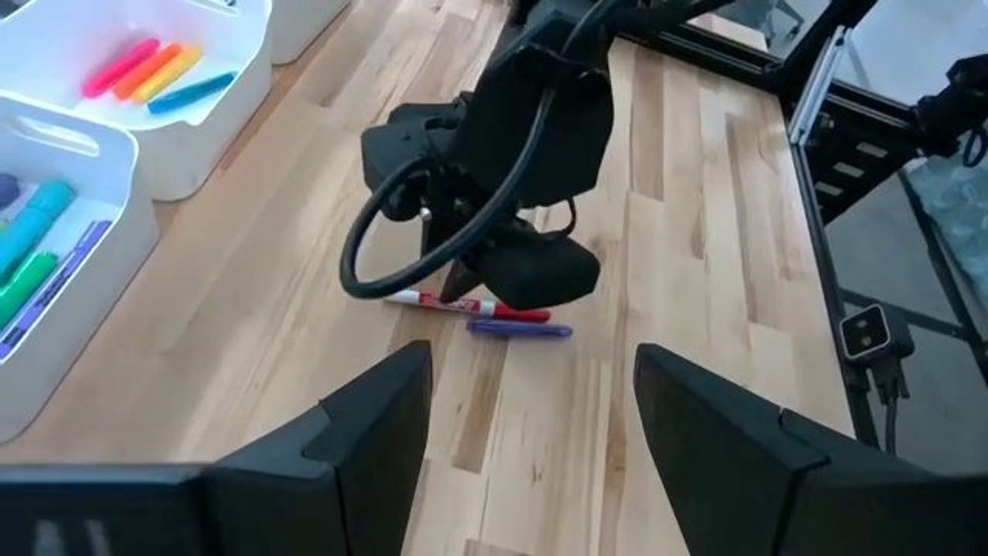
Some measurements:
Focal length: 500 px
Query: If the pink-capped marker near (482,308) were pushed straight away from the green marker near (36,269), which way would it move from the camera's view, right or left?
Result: right
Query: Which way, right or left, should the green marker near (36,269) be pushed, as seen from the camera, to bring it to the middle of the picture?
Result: right
